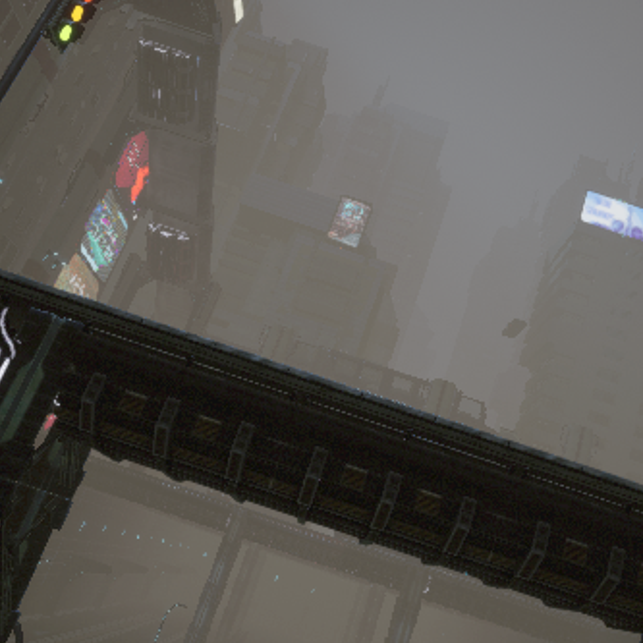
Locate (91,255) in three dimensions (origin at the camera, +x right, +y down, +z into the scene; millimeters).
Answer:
(-21485, -5702, 61010)

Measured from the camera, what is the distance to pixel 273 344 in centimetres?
5971

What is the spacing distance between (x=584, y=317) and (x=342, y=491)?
249 feet

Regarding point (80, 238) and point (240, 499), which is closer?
point (240, 499)

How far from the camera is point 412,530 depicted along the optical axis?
10.3m

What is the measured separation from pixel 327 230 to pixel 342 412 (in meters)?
71.9

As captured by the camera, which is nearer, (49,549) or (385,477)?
(385,477)

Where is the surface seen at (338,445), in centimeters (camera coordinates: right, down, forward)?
(32, 219, 1053)

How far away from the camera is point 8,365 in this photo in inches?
447

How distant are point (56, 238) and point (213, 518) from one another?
21.8 metres

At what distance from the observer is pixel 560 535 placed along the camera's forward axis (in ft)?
32.9

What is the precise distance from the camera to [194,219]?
169ft

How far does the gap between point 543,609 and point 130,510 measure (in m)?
40.4

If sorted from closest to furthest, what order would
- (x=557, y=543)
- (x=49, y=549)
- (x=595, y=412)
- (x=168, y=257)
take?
(x=557, y=543) < (x=49, y=549) < (x=168, y=257) < (x=595, y=412)

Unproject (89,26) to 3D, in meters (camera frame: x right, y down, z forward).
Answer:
(-13.45, -16.97, 39.68)

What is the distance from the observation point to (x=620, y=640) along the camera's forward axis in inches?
1437

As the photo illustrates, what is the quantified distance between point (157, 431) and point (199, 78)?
38.9 m

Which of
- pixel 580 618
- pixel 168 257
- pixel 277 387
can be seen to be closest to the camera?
pixel 277 387

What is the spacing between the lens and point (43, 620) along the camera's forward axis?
1781 inches

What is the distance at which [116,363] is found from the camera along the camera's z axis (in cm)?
1086

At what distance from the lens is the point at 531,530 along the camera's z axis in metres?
10.0

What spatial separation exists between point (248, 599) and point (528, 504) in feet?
234

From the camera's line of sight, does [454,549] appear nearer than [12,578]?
Yes
